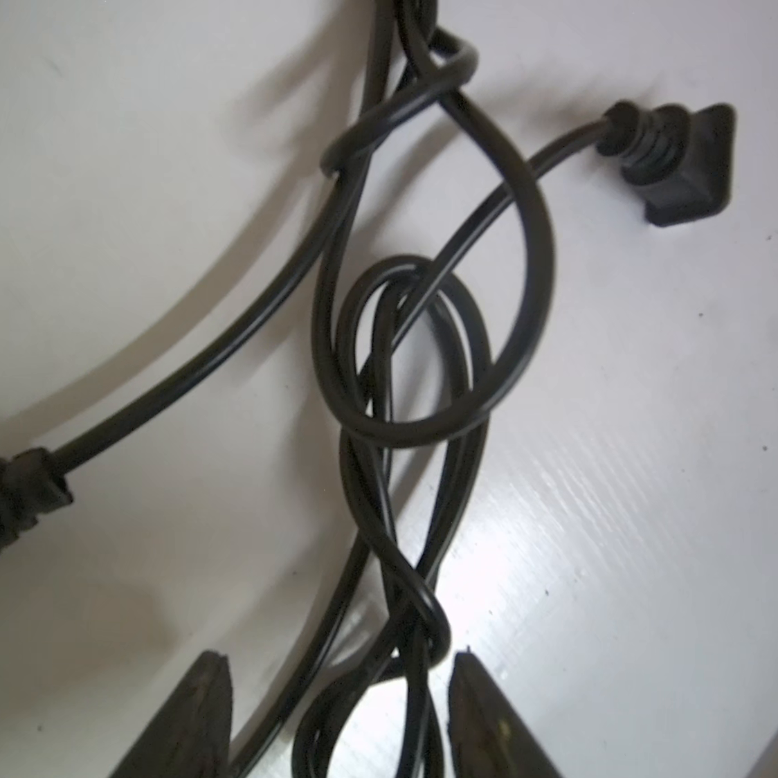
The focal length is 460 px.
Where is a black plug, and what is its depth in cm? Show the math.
Pixel: (671, 145)
Edge pixels: (622, 162), (732, 165)
Size in the image = √((732 - 622)² + (165 - 162)²) = 110 px
True size ≈ 2.9 cm
Distance = focal length × true size / size in the image = 460 × 2.9 / 110 = 12.1 cm
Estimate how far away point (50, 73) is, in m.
0.095
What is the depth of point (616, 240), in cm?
13.6
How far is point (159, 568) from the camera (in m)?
0.106
